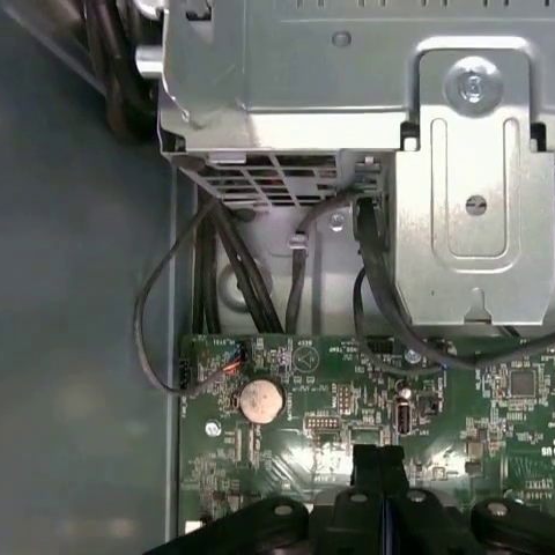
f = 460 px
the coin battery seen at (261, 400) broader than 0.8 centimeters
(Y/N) Y.
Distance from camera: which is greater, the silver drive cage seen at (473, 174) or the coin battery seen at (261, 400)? The coin battery.
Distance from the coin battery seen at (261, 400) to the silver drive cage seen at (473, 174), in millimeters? 137 millimeters.
